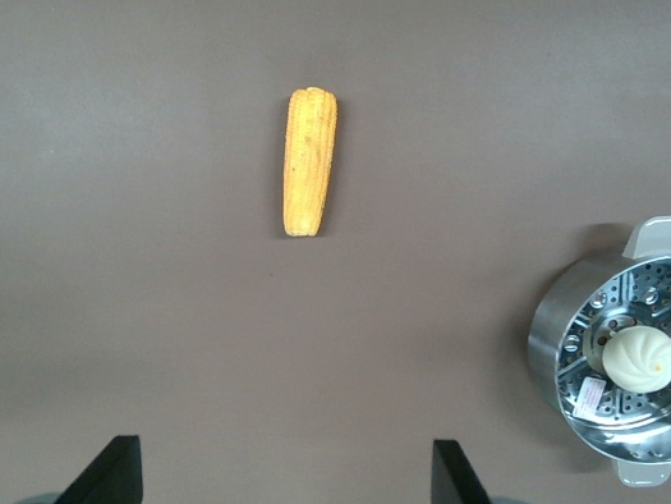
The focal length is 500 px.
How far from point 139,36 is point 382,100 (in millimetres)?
272

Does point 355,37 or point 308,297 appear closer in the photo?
point 355,37

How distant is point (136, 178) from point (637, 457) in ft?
2.167

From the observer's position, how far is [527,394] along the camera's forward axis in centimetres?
61.6

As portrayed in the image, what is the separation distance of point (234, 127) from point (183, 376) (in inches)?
12.04

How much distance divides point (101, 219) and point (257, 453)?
346mm

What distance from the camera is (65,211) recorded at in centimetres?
56.4

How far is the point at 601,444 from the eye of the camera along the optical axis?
57.6 centimetres

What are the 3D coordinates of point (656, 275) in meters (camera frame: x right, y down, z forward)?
(0.382, 0.028, 0.593)

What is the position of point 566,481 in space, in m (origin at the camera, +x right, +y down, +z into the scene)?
(0.303, 0.301, 0.638)

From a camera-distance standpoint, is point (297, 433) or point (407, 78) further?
point (297, 433)

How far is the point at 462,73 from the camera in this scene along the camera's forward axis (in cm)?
55.0

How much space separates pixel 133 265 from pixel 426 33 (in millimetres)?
420

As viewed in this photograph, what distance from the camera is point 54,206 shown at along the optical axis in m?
0.562

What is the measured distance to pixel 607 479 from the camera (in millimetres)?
639

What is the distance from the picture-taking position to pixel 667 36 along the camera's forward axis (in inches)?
21.65

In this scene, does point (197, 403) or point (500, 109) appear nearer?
point (500, 109)

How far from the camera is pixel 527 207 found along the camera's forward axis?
57.7 centimetres

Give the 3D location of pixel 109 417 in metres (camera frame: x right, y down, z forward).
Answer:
(-0.286, 0.209, 0.607)

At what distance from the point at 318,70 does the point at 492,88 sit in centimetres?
19.2

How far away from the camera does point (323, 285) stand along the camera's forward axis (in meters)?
0.586
